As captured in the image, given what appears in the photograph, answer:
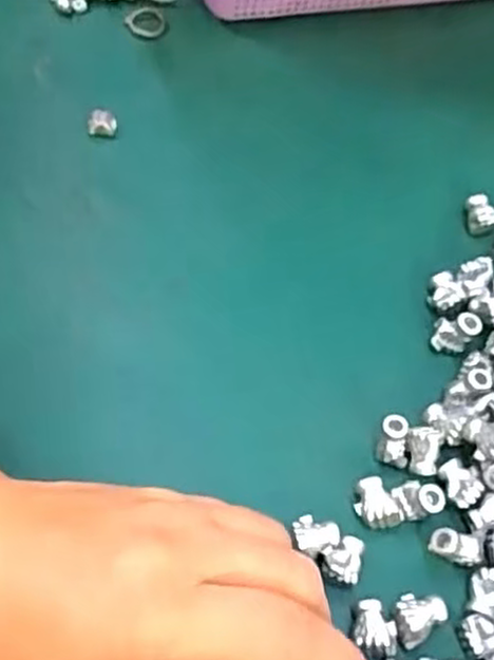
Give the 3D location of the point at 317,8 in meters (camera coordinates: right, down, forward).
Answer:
(0.035, -0.160, 0.409)

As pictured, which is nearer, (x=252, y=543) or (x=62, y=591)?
(x=62, y=591)

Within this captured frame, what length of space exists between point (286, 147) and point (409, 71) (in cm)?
8.4

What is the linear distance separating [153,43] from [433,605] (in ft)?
0.96

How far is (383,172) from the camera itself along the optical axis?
361 mm

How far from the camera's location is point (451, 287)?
324 mm

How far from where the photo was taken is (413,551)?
10.74 inches

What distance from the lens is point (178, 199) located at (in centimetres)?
34.1

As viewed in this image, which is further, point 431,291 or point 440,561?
point 431,291

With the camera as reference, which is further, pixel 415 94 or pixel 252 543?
pixel 415 94

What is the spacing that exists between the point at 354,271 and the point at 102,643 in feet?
0.63

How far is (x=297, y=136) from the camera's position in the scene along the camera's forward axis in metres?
0.36

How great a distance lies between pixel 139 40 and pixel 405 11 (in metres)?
0.14

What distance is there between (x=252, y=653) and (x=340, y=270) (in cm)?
17.7

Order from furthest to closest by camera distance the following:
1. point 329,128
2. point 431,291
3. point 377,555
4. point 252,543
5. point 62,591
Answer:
1. point 329,128
2. point 431,291
3. point 377,555
4. point 252,543
5. point 62,591

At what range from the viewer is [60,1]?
1.315ft

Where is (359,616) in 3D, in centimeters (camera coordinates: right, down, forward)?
(3.7, 9.5, 25.2)

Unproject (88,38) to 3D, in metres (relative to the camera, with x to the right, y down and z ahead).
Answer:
(-0.079, -0.143, 0.397)

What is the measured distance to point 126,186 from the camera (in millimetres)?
346

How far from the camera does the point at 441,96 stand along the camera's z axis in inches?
15.56

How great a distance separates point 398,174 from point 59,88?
0.538ft

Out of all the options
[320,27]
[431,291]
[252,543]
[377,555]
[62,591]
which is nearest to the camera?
[62,591]

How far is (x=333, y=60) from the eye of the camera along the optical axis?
1.294ft
